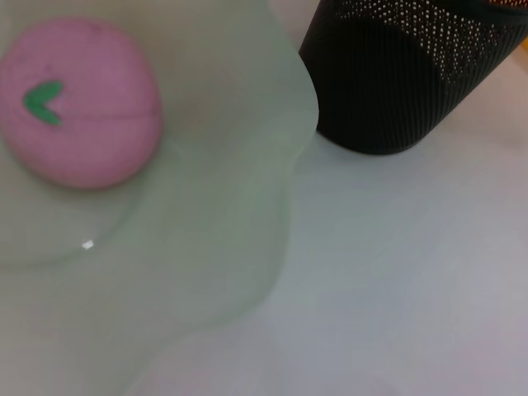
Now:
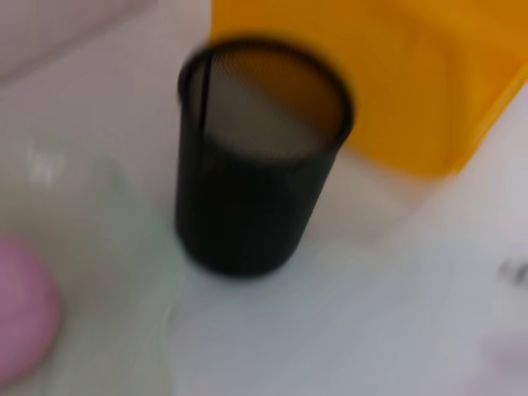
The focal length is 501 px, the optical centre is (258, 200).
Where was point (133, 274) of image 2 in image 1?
[228, 135]
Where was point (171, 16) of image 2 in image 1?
out of view
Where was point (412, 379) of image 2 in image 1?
[510, 321]
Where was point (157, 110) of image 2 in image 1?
out of view
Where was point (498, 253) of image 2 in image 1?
out of view
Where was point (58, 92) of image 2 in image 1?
out of view
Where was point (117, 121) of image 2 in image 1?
out of view
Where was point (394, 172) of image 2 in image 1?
out of view
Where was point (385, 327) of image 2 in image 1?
[493, 260]
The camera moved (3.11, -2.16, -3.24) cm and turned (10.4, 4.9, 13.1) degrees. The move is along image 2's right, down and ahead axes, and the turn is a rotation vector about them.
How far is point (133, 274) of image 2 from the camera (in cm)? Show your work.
Same point in image 1: (228, 135)
Lens distortion: small
With the camera's turn undone = (228, 135) rotated by (-10.4, -4.9, -13.1) degrees = (182, 239)
Shift in x = 182 - 133 = 49 px
Pixels from centre = 182 - 258 = -76 px
Depth = (focal length * move right - pixels from centre * move ahead) / shift = (501 * 3.11 - (-76) * (-3.24)) / 49 = (1558.11 - 246.24) / 49 = 1311.87 / 49 = 26.8 cm
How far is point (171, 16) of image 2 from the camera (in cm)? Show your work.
Same point in image 1: out of view, so can't triangulate
Depth by eye: about 39.1 cm
